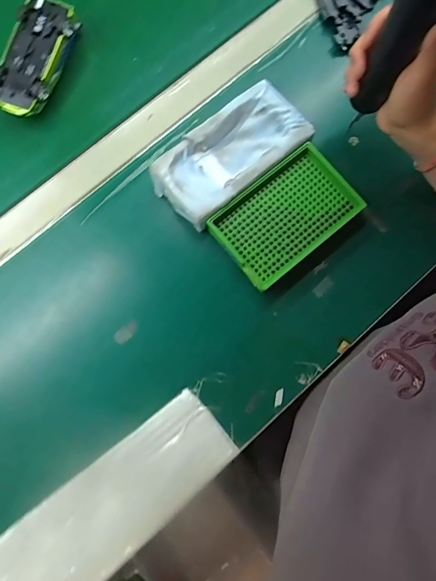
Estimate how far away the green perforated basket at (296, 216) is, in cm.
38.6
